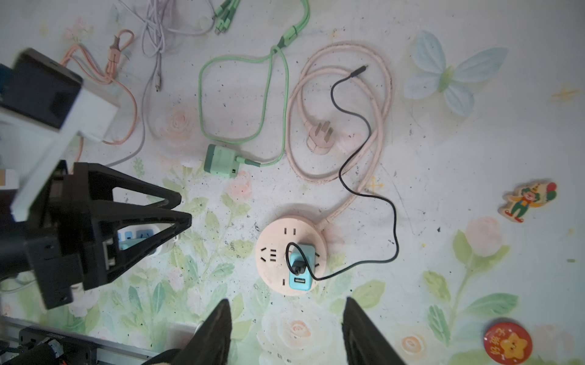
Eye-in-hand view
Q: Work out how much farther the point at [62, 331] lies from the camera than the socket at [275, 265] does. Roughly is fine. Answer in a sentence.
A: It's 13 centimeters farther away.
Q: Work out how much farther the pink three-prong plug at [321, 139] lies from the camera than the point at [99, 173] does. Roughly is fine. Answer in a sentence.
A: It's 8 centimeters farther away.
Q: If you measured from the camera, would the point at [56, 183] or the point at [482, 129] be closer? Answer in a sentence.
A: Pretty sure it's the point at [56, 183].
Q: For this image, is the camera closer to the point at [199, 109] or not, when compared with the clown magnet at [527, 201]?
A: No
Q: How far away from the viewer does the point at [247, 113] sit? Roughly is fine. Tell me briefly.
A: 32 centimeters.
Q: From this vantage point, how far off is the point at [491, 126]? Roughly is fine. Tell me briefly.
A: Close to 25 centimeters.
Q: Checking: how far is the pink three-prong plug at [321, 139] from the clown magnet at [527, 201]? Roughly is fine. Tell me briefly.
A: About 25 centimeters apart.
